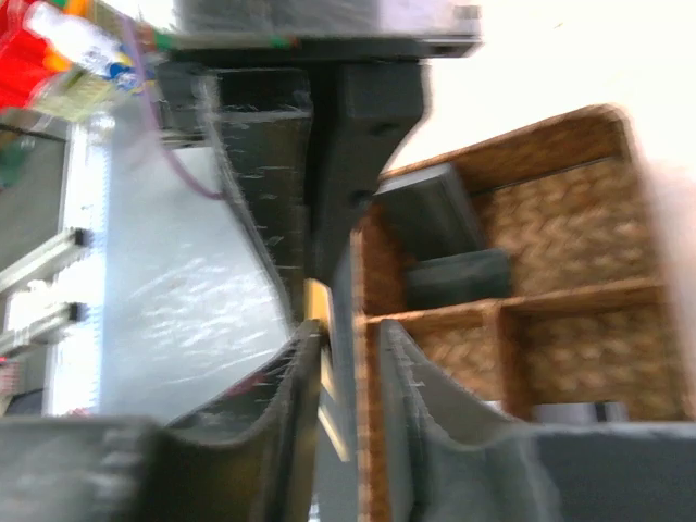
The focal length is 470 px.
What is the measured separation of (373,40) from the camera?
10.0cm

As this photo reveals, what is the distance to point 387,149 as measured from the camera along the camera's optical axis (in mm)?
121

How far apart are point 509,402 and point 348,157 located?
21.2 cm

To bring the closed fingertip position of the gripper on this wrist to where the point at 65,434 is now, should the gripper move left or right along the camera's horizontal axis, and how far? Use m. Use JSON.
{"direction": "left", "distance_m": 0.021}

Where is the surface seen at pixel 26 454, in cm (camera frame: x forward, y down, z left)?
(3.2, 1.3, 2.2)

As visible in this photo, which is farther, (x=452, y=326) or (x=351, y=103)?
(x=452, y=326)

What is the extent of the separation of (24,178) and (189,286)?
364.9 centimetres

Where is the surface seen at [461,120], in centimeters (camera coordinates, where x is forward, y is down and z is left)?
(41.4, -12.5, -10.1)

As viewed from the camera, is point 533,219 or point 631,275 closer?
point 631,275

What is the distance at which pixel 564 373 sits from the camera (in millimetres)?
317

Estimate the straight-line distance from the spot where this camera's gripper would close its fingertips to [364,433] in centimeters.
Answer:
19.5

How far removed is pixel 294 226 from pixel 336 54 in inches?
2.18

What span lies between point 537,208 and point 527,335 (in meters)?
0.098

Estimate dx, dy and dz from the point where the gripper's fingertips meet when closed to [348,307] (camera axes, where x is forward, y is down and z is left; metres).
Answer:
(0.284, 0.021, 0.000)

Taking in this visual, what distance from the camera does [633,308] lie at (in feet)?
0.992

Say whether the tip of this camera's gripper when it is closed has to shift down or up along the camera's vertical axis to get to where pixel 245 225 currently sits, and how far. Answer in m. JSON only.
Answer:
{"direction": "up", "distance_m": 0.032}

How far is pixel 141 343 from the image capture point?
23.81 inches

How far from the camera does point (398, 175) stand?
13.76 inches

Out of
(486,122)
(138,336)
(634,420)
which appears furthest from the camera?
(138,336)

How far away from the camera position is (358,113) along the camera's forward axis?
104mm

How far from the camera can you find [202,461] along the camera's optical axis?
0.134 feet

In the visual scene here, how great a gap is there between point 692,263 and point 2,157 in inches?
183.37

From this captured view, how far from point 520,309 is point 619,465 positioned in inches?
10.86

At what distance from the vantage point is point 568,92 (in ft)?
1.191

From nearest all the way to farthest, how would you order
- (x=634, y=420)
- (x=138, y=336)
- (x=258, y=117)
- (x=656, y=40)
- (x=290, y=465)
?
(x=290, y=465) < (x=258, y=117) < (x=634, y=420) < (x=656, y=40) < (x=138, y=336)

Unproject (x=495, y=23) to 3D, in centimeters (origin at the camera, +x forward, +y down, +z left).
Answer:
(41.6, -21.3, -13.2)

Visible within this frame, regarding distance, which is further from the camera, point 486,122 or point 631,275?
point 486,122
